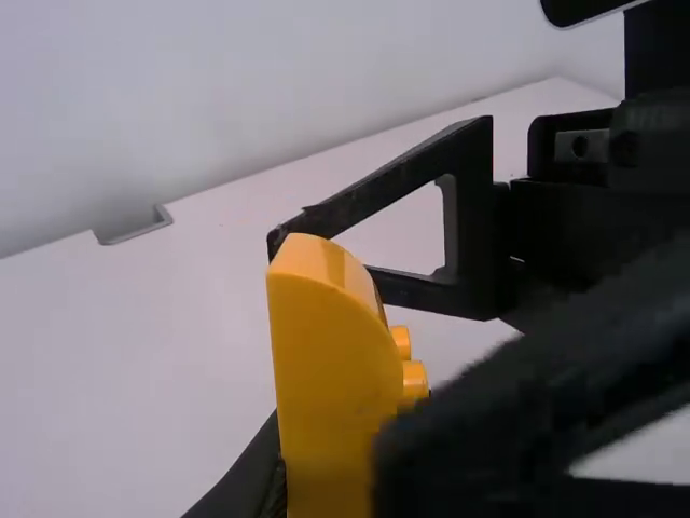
Prompt: Vertically, in the tool's frame, how far is it from the tool tip's line to the yellow block @ (329, 378)?
Response: 1.2in up

